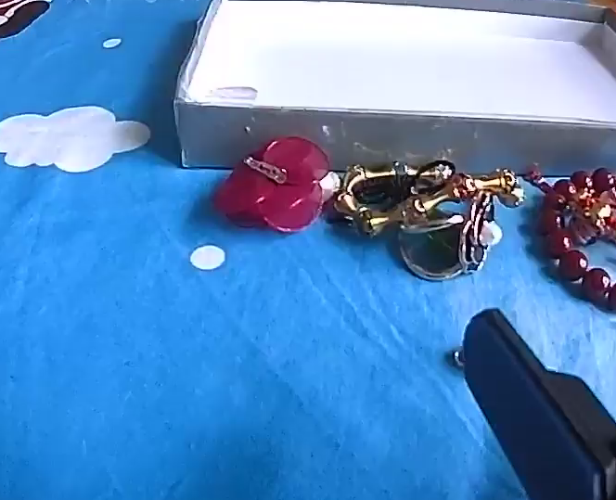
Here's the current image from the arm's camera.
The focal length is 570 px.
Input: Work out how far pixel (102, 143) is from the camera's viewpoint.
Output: 26.5 cm
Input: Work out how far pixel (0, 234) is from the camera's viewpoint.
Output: 21.3 cm
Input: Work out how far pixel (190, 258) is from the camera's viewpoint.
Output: 21.3 cm
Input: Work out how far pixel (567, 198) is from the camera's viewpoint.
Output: 22.9 cm
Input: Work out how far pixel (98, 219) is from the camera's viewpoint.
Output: 22.4 cm
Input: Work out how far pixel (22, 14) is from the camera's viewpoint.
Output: 39.1 cm
